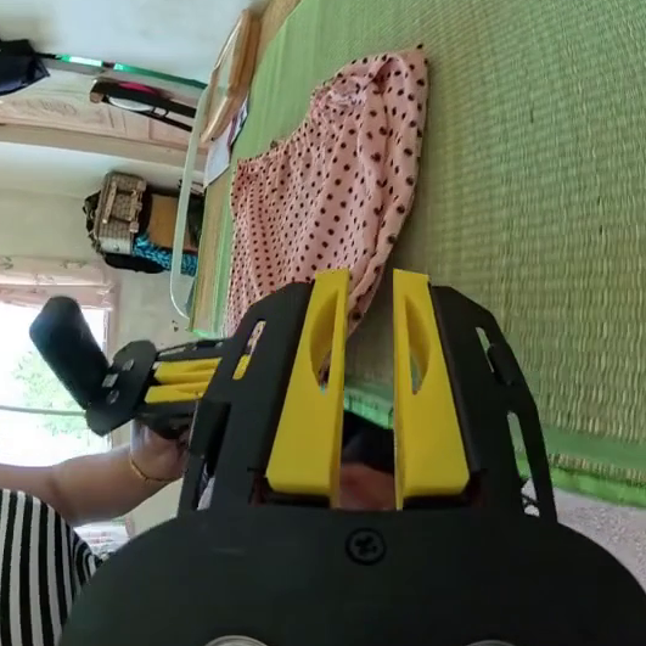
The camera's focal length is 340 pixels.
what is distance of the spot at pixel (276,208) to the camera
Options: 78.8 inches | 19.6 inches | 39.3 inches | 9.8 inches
19.6 inches
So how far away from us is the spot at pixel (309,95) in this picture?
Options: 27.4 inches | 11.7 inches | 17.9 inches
17.9 inches
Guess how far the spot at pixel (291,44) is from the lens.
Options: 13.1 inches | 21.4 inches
21.4 inches
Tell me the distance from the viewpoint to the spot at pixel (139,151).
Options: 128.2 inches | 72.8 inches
72.8 inches
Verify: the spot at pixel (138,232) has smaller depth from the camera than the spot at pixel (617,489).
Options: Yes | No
No
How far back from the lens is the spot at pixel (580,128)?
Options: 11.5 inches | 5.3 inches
5.3 inches
